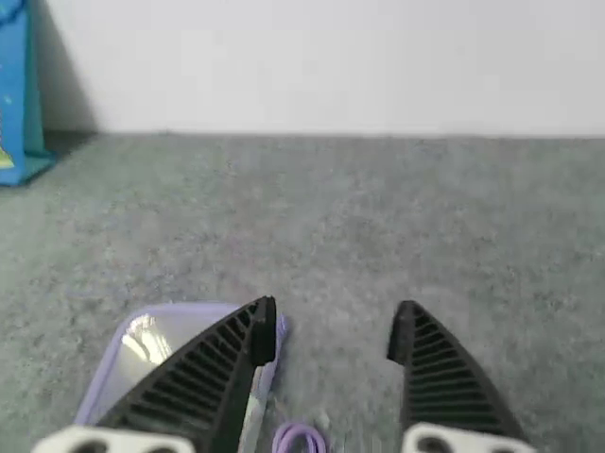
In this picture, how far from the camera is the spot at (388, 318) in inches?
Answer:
Estimated at 13.5in.
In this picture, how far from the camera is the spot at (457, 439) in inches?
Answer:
Estimated at 2.8in.
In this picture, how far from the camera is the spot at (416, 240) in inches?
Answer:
Estimated at 16.1in.
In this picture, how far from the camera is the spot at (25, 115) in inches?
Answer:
Estimated at 20.8in.
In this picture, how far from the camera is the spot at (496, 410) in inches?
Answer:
Estimated at 3.1in.
